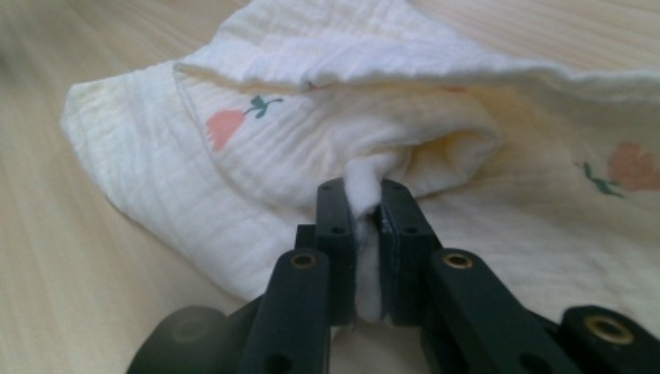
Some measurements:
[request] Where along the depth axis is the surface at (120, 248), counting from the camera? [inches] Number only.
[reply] 5
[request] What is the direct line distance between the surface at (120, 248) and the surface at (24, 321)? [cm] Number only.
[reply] 4
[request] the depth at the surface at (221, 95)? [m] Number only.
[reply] 0.15
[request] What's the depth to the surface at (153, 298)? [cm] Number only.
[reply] 12
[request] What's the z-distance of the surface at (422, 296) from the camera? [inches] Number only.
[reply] 3
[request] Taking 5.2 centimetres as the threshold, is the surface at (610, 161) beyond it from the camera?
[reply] Yes.
